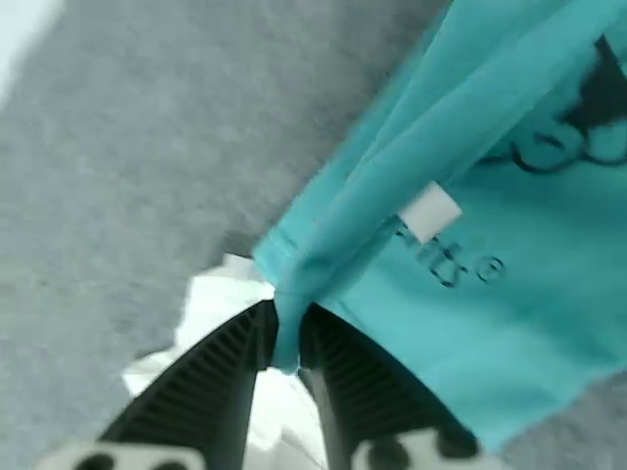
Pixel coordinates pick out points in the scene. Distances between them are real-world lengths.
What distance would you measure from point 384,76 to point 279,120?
0.190ft

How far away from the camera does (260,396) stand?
9.13 inches

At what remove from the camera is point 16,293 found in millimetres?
317

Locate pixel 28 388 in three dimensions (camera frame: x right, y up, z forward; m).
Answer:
(-0.203, -0.110, 0.318)

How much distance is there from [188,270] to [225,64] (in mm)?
118

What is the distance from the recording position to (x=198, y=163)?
0.253m

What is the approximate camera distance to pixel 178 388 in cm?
9.3

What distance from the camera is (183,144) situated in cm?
25.6

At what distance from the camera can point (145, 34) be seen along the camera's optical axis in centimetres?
26.4

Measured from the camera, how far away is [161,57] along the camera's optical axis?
0.260 metres

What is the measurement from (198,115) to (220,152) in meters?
0.026

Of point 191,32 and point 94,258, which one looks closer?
point 191,32

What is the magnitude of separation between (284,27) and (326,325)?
0.173 meters

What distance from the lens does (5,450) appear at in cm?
33.2

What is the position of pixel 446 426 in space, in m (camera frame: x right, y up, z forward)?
(0.024, -0.035, 0.080)

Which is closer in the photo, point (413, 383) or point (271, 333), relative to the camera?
point (413, 383)

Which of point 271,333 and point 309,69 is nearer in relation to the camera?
point 271,333

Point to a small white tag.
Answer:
[430, 210]
